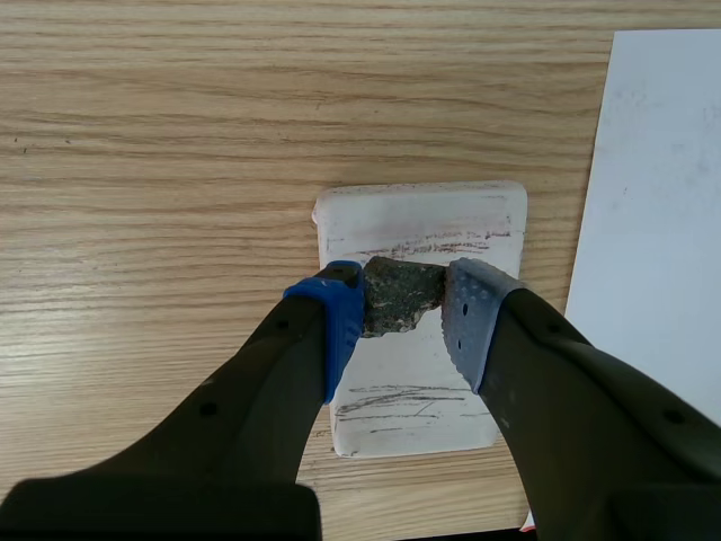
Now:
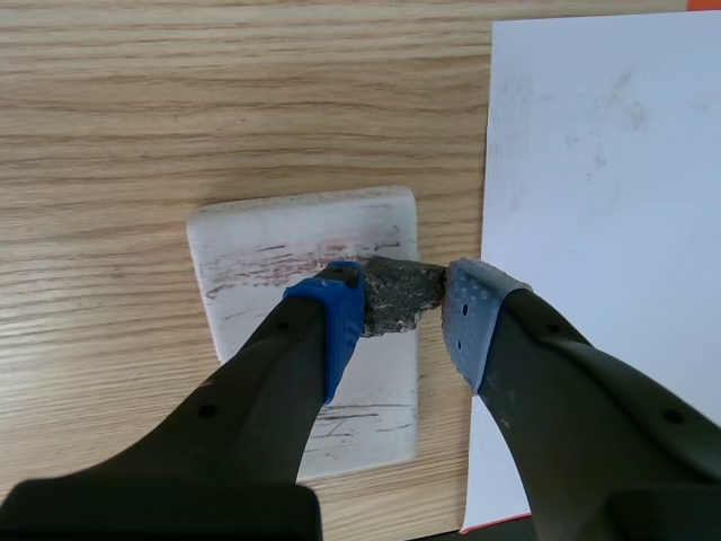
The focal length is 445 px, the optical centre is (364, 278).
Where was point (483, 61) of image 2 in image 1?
[601, 68]
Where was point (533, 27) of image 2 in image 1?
[653, 37]
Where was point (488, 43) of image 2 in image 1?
[607, 51]
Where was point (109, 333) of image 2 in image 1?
[227, 300]
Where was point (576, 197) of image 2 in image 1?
[674, 203]
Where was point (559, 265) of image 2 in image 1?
[650, 268]
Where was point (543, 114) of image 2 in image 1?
[652, 120]
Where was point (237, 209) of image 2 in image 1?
[365, 191]
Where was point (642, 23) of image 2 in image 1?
out of view
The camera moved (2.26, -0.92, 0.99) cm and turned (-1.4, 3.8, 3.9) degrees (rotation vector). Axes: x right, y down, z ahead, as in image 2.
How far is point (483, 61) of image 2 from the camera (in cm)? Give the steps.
In image 1: (601, 68)
Lens distortion: small
Corrected for the turn = (601, 68) rotated by (1.4, -3.8, -3.9) degrees = (552, 47)
Parallax in x = 552 - 483 = 69 px
Pixels from centre = 552 - 364 = 188 px
Depth = (focal length × move right - pixels from centre × move ahead) / parallax = (445 × 2.26 - 188 × 0.99) / 69 = (1005.7 - 186.12) / 69 = 819.58 / 69 = 11.9 cm
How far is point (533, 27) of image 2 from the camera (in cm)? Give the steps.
In image 1: (653, 37)
Lens distortion: small
Corrected for the turn = (653, 37) rotated by (1.4, -3.8, -3.9) degrees = (600, 15)
Parallax in x = 600 - 533 = 67 px
Pixels from centre = 600 - 364 = 236 px
Depth = (focal length × move right - pixels from centre × move ahead) / parallax = (445 × 2.26 - 236 × 0.99) / 67 = (1005.7 - 233.64) / 67 = 772.06 / 67 = 11.5 cm
